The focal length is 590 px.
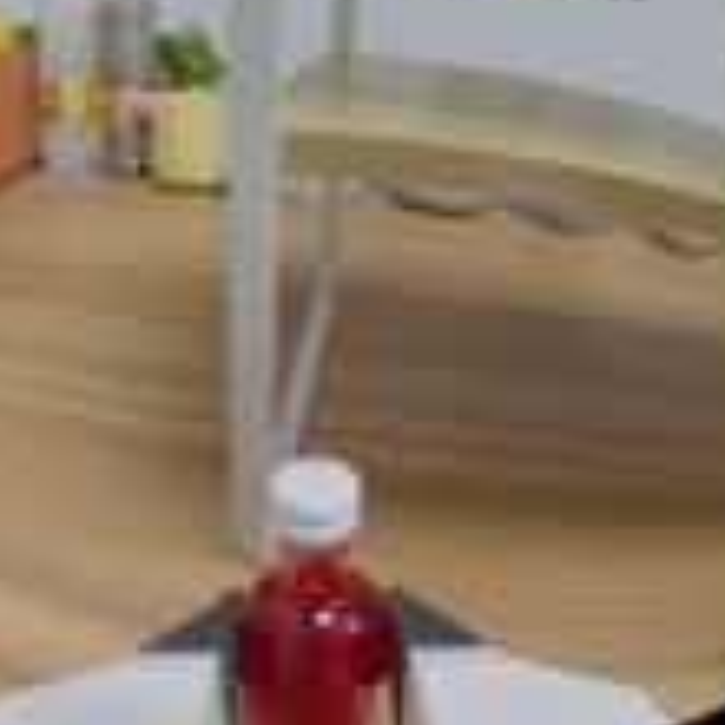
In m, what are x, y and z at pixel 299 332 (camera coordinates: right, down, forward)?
(-0.037, -0.017, 0.341)

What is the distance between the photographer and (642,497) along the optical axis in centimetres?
25.3

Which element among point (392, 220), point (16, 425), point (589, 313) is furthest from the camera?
point (392, 220)

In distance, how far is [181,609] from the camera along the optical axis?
0.185 metres

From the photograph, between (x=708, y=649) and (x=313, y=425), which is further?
(x=313, y=425)

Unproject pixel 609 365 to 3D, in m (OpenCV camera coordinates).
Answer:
(0.160, 0.004, 0.348)

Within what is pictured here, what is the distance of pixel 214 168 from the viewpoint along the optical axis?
0.511 metres

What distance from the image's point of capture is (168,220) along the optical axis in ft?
1.520

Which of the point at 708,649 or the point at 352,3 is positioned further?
the point at 352,3

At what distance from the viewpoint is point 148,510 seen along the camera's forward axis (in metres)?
0.219

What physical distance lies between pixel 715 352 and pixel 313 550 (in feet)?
1.284

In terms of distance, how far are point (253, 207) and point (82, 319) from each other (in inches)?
9.86

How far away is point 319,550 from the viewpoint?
10.2cm

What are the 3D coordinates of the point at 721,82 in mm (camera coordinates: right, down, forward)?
(1355, -973, 1603)

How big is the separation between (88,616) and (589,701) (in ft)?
0.558

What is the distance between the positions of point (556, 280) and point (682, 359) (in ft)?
0.408

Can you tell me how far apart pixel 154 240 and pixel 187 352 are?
16.4 cm

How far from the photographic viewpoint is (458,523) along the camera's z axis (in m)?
0.234

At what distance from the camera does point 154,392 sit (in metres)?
0.280

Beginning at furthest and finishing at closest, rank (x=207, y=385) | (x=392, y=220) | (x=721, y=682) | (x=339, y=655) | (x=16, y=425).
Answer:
1. (x=392, y=220)
2. (x=207, y=385)
3. (x=16, y=425)
4. (x=721, y=682)
5. (x=339, y=655)

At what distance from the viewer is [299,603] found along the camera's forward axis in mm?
107

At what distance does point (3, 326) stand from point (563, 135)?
0.328 meters

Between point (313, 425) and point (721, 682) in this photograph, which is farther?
point (313, 425)
